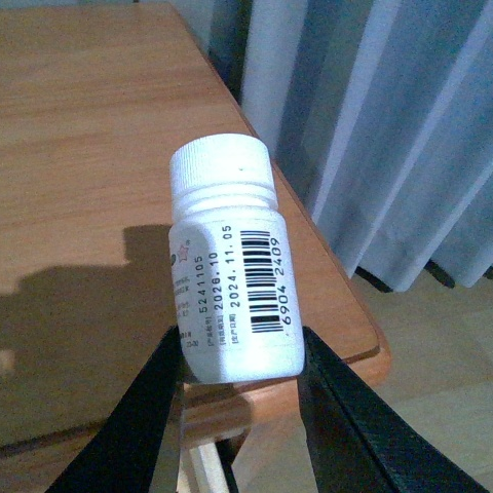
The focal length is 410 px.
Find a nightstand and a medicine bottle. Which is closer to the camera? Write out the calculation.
Nightstand: at (31, 205), depth ≈ 21.2 cm
Medicine bottle: at (230, 278), depth ≈ 8.6 cm
Comparison: 8.6 < 21.2
Answer: medicine bottle
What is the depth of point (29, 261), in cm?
18.8
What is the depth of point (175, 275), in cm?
9.4
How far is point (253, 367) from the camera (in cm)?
8.2
